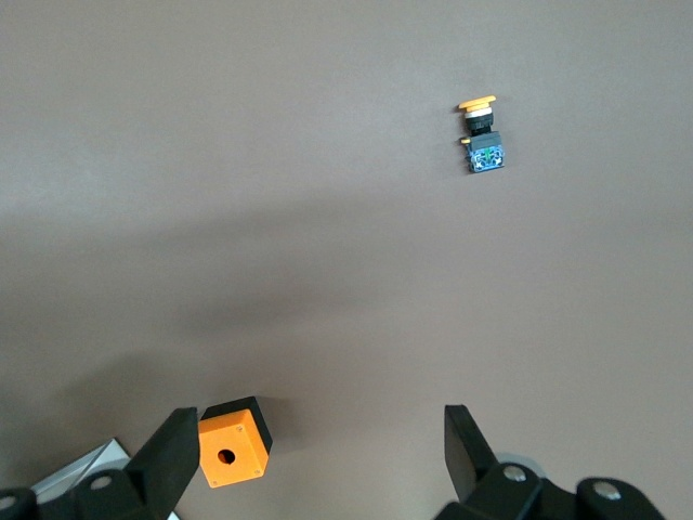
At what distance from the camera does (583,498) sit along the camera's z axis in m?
0.095

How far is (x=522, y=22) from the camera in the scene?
0.449 metres

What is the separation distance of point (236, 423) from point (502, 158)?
17.33 inches

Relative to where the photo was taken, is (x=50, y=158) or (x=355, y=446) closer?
(x=50, y=158)

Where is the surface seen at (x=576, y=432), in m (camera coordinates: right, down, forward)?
(0.310, 0.233, 0.566)

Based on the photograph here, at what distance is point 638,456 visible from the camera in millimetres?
573

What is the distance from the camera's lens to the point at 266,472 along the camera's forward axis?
59.2 centimetres

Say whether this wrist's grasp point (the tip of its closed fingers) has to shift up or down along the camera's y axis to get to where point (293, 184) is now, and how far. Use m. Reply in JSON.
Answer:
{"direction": "up", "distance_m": 0.151}

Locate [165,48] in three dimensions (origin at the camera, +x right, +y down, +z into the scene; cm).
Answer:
(-20.5, -23.8, 46.4)

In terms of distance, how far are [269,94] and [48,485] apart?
60.1cm

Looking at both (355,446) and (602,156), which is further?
(355,446)

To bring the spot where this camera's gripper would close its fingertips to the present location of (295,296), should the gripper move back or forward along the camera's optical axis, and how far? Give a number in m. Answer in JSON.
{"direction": "forward", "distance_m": 0.365}

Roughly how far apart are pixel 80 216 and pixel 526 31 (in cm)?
56.1

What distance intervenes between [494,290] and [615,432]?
0.271 metres

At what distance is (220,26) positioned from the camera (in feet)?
1.500

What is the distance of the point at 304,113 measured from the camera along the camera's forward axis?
0.477 m

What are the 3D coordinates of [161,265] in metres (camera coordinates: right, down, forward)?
(-0.235, 0.005, 0.524)

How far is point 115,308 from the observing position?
539 millimetres

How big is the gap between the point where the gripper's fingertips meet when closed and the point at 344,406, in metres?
0.423

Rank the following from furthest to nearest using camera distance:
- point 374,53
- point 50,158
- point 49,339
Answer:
point 49,339, point 50,158, point 374,53

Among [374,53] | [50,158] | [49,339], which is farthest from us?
[49,339]

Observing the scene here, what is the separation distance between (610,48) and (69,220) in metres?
0.658

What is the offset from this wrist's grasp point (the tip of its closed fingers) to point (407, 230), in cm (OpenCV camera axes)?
(8.2, -9.8, 34.3)

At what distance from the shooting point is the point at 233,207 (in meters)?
0.504

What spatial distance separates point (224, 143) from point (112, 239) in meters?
0.189

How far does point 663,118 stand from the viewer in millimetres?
469
